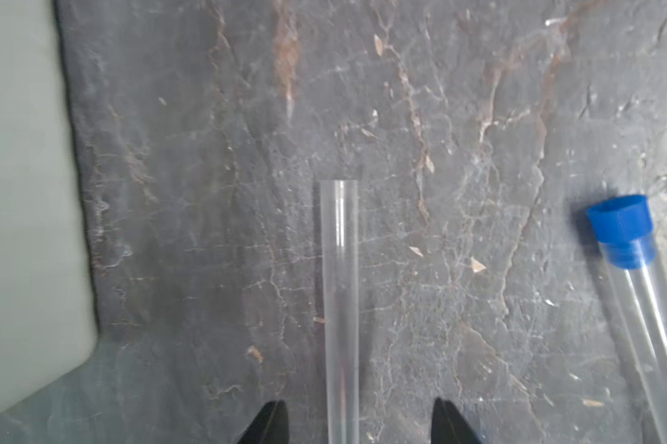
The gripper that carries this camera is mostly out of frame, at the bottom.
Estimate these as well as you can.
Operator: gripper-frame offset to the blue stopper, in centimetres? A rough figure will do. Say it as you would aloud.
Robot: right nine centimetres, up four centimetres, forward four centimetres
